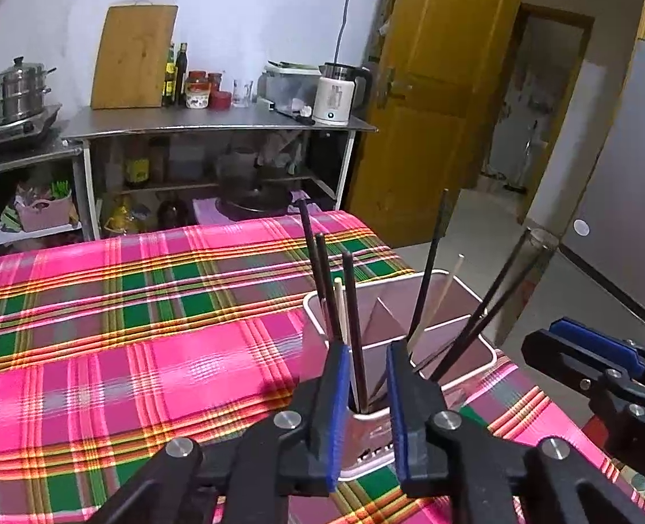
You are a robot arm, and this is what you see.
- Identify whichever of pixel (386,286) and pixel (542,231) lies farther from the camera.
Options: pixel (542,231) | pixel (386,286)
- pixel (542,231)
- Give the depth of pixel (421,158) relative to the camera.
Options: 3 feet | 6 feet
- 6 feet
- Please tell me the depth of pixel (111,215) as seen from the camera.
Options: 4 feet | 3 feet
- 4 feet
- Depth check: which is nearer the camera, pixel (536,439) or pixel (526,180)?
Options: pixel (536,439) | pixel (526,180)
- pixel (536,439)
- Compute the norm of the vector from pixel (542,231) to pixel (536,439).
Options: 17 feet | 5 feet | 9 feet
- 9 feet
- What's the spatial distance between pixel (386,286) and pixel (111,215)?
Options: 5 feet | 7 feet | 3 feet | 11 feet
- 5 feet
